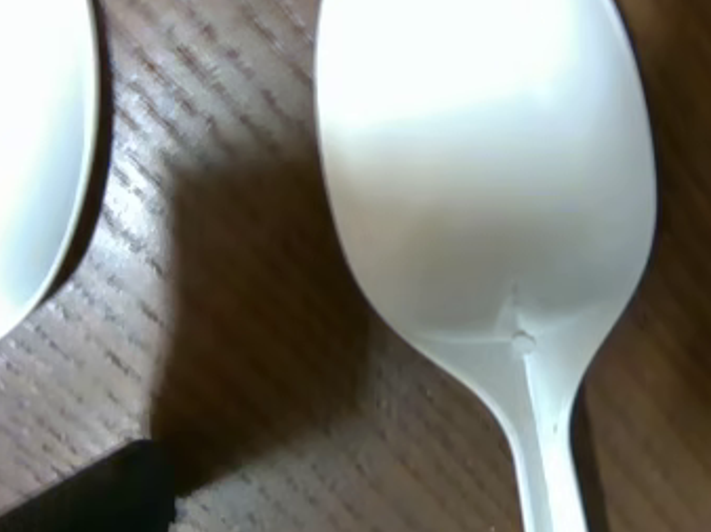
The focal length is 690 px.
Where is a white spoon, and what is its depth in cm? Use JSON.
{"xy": [482, 120], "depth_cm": 7.7}
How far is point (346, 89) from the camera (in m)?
0.08
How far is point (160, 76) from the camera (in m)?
0.08
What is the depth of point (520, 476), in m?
0.09
